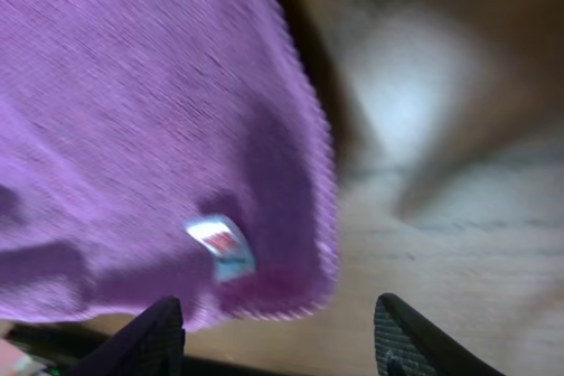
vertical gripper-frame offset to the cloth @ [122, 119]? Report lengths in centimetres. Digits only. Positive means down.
-4.5
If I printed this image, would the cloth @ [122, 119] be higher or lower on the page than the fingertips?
higher
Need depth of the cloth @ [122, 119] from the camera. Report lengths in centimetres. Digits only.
11.1
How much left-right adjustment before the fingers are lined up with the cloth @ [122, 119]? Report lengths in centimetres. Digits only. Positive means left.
+4.6
